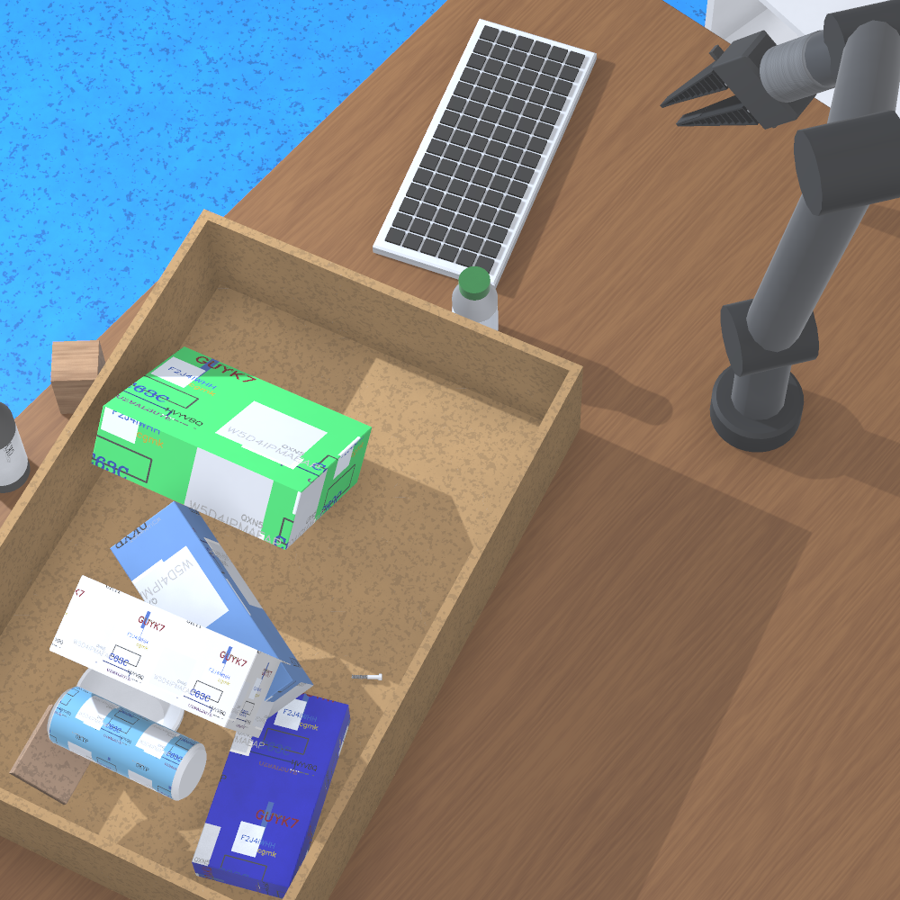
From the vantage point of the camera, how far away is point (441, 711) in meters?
2.38

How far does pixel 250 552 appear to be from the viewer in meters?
2.46

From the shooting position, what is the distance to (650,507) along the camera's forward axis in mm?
2477

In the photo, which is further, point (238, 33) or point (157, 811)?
point (238, 33)

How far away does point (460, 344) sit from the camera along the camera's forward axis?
8.093 feet

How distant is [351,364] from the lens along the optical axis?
8.375ft

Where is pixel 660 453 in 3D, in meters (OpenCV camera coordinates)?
(0.201, 0.003, 2.503)

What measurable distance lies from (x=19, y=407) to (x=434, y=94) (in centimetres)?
111.3

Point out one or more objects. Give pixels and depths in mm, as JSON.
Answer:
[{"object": "can", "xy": [127, 742], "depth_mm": 2230}]

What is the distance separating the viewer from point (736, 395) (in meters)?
2.46

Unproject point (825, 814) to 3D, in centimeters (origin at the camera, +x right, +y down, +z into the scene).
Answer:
(33.5, 32.5, 233.0)

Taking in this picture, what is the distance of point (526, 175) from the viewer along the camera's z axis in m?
2.64

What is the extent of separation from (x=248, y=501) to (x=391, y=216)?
1.339 feet

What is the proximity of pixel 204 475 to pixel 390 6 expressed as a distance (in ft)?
5.61

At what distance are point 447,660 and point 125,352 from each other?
416 mm

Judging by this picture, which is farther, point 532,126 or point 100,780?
point 532,126

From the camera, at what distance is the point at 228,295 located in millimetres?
2592

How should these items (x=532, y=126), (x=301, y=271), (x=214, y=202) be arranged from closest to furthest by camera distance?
1. (x=301, y=271)
2. (x=532, y=126)
3. (x=214, y=202)
